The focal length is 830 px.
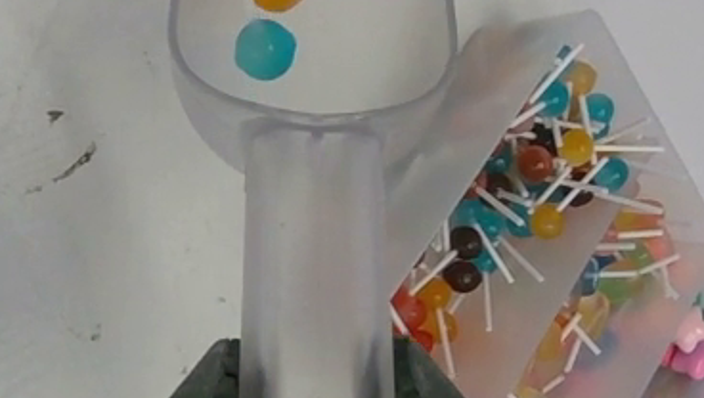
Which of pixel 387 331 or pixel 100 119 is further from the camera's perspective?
pixel 100 119

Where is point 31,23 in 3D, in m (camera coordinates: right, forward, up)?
(-0.097, 0.250, 0.053)

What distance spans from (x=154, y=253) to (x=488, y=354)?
132mm

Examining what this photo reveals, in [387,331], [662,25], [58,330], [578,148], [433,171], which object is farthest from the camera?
[662,25]

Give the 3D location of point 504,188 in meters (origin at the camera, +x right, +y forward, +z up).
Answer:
(0.060, 0.332, 0.004)

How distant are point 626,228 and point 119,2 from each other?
23.6 cm

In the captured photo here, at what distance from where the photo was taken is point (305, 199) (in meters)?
0.143

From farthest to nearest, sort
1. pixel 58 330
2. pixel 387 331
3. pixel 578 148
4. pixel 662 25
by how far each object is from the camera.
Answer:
1. pixel 662 25
2. pixel 578 148
3. pixel 58 330
4. pixel 387 331

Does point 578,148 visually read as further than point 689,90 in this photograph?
No

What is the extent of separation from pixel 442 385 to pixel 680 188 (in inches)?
11.22

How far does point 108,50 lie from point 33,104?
30mm

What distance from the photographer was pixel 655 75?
1.448ft

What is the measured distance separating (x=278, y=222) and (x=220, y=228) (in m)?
0.153

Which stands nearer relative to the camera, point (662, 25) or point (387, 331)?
point (387, 331)

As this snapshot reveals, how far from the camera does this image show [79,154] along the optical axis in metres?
0.260

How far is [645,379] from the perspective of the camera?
0.361m

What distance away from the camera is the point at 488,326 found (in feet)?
1.058

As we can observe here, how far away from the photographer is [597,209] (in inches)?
13.39

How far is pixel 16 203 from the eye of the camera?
0.248 metres

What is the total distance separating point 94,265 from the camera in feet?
0.864

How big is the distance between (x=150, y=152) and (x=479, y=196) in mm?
130

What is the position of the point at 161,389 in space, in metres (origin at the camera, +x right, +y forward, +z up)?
(-0.066, 0.278, -0.066)

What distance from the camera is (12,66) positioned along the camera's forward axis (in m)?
0.247
